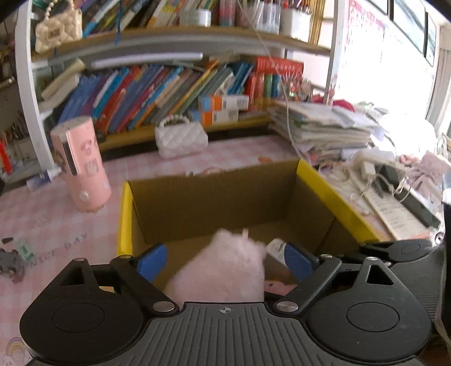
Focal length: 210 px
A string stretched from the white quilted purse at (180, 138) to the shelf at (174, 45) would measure 32.7 cm.
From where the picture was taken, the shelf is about 51.3 cm away.
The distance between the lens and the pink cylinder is 28.8 cm.
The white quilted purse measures 12.5 cm across.
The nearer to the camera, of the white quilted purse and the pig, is the pig.
